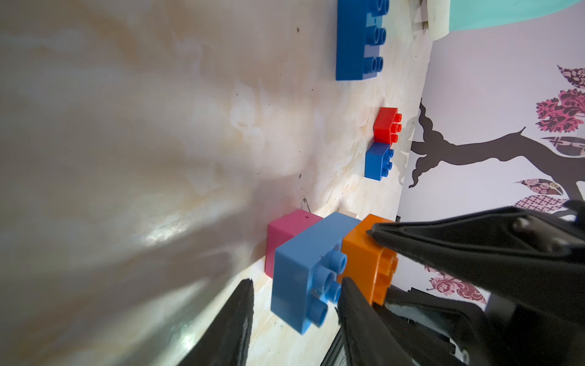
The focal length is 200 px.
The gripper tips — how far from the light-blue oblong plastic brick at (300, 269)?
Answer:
about 0.019 metres
